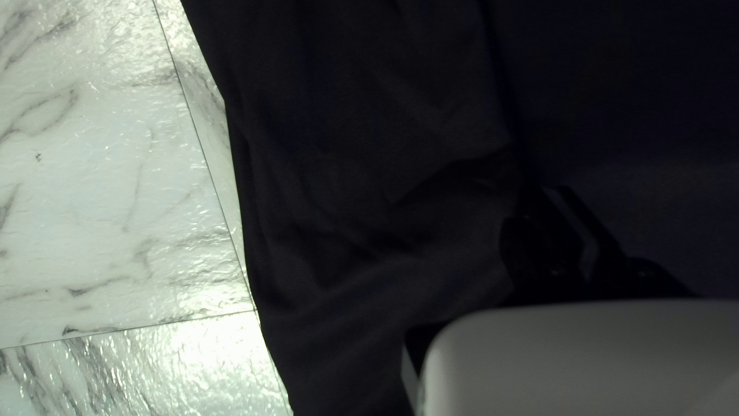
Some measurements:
- Tell me how far it is between the surface at (126, 397) and the surface at (287, 351). Give it in millimeters. Roughly is fine. Just the number.
= 129
- Find the depth of the surface at (116, 195). Give it in millimeters. Roughly is fine. Just the number.
= 229
- Depth estimate for the surface at (88, 383), please. Give it in millimeters. Roughly is fine. Just the number.
= 269
